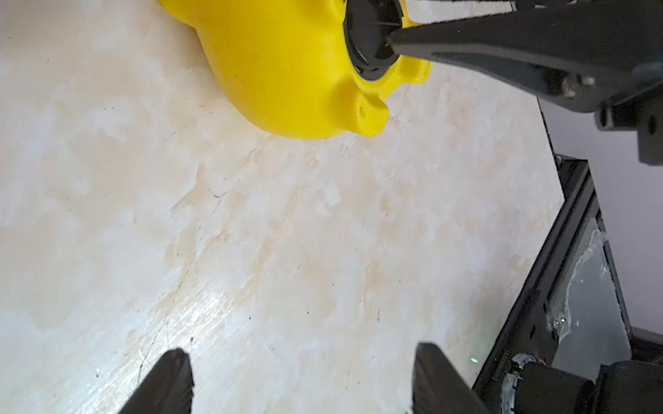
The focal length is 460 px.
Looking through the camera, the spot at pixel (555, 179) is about 58 cm away.
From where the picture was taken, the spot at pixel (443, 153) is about 41 cm away.
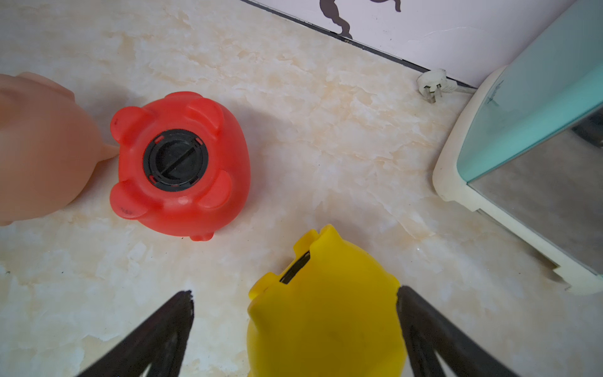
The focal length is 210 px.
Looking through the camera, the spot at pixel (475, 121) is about 27 cm away.
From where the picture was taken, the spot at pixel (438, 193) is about 25 cm away.
